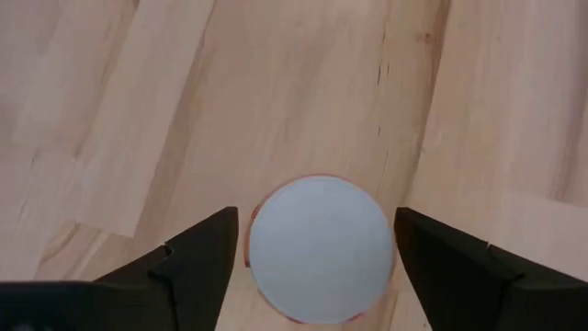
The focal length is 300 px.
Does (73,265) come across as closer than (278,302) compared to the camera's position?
No

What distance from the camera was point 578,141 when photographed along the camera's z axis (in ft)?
0.512

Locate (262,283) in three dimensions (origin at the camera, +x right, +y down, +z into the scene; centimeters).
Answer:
(-0.9, 3.5, 9.0)

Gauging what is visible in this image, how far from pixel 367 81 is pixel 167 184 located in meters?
0.126

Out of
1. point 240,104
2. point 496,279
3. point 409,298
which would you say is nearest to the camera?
point 496,279

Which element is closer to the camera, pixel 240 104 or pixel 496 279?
pixel 496 279

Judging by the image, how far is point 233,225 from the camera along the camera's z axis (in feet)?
0.322

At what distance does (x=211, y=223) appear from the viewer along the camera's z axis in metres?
0.088

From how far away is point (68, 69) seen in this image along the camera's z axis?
0.180 m

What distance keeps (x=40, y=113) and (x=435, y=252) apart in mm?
219

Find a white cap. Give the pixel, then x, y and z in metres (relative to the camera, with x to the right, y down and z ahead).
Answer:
(320,247), at (0.008, 0.024, 0.091)

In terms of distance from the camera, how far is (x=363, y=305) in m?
0.089

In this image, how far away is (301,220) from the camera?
0.304 feet

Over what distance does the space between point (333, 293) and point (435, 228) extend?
3.6 centimetres

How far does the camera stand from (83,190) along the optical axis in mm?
167

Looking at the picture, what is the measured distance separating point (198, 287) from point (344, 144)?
4.43 inches

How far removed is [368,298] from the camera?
0.292 ft

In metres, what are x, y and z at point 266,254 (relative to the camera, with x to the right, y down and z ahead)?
(-0.008, 0.027, 0.091)
